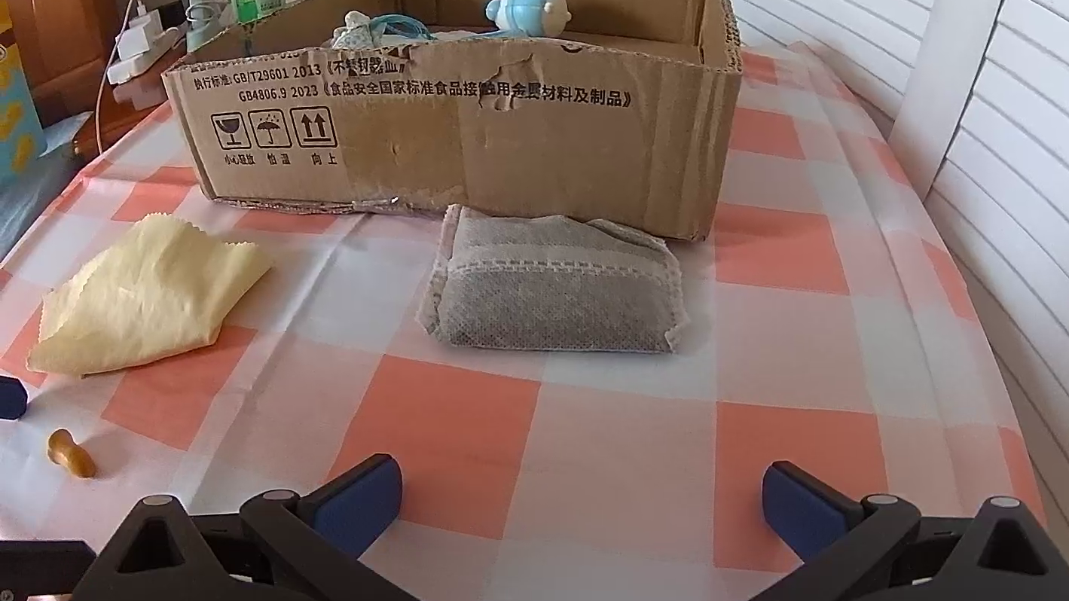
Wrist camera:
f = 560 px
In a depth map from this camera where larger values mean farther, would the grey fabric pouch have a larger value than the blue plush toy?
No.

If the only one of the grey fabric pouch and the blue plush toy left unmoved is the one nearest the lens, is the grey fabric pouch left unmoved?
Yes.

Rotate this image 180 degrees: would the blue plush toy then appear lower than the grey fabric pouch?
Yes.

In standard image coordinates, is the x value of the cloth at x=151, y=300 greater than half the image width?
No.

